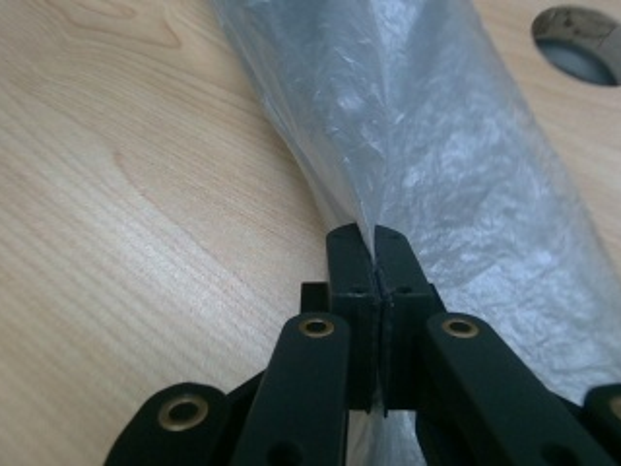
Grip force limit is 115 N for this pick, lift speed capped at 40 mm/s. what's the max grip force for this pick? 115 N
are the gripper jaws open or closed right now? The jaws are closed together, pinching the material between them.
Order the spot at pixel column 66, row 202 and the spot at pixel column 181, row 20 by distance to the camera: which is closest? The spot at pixel column 66, row 202.
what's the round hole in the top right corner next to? the clear plastic
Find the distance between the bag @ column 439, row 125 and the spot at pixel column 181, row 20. 0.110 meters.
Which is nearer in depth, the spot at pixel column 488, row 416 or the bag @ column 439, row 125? The spot at pixel column 488, row 416.
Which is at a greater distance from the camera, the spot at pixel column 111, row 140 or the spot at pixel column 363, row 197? The spot at pixel column 111, row 140.
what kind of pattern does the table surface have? It has a light wood grain pattern with fine streaks.
